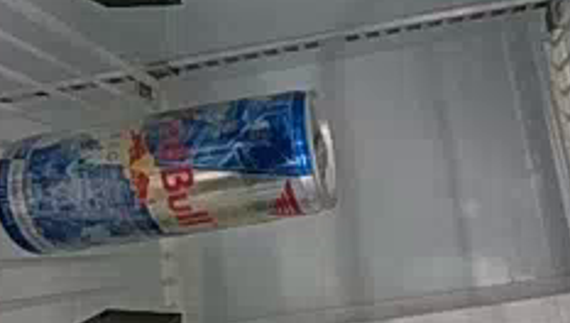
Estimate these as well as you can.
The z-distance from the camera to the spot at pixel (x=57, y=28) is 29.0 centimeters.
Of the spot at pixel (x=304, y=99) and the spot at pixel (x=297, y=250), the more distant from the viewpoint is the spot at pixel (x=297, y=250).
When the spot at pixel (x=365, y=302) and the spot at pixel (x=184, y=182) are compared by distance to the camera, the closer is the spot at pixel (x=184, y=182).
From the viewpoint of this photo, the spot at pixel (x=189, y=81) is 40.3 centimeters away.
